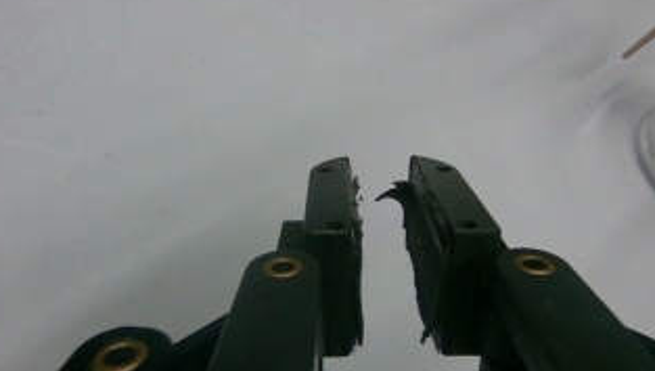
Operator: Taking the surface at <76, 340> as the reference, how far behind it is the surface at <557, 22> in depth? [cm] Round it.
Robot: 14
Operator: Which is more close to camera, the surface at <233, 175> or the surface at <381, 82>?
Robot: surface at <233, 175>
Operator: The surface at <28, 317> and the surface at <471, 273>: which of them is farther from the lens?
Robot: surface at <28, 317>
Operator: Depth estimate for the surface at <132, 91>, please. [cm] Round it.
Robot: 19
